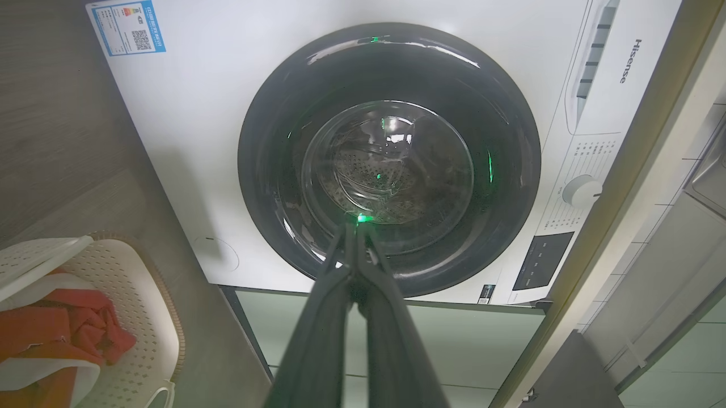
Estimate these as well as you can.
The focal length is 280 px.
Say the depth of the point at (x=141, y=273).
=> From the lens, the point at (x=141, y=273) is about 16.1 inches away.
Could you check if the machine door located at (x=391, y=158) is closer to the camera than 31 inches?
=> Yes
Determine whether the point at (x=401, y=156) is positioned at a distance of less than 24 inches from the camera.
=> Yes
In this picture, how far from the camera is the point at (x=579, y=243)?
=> The distance from the camera to the point at (x=579, y=243) is 20.2 inches.
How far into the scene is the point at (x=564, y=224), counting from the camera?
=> The point at (x=564, y=224) sits 18.8 inches from the camera.
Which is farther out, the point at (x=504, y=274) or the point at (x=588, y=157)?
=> Of the point at (x=504, y=274) and the point at (x=588, y=157), the one sitting further away is the point at (x=504, y=274).
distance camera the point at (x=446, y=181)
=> The point at (x=446, y=181) has a depth from the camera of 18.2 inches.
